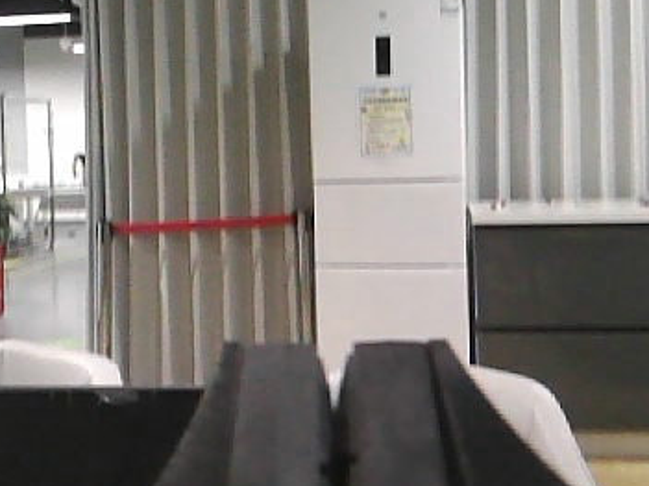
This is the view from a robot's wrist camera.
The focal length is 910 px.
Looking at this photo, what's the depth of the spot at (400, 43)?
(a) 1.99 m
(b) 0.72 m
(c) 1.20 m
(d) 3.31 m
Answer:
(d)
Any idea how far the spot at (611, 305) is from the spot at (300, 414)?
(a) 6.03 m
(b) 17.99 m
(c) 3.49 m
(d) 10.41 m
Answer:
(c)
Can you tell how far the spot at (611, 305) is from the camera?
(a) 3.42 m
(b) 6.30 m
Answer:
(a)
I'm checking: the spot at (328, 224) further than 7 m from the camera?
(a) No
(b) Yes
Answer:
(a)
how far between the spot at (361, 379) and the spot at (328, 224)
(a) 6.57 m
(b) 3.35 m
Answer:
(b)
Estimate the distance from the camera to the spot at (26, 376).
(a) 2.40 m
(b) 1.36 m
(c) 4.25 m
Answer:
(b)
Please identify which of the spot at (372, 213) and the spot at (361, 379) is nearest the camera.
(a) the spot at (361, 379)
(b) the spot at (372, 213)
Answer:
(a)
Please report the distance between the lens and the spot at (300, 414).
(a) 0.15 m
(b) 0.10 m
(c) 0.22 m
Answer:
(b)
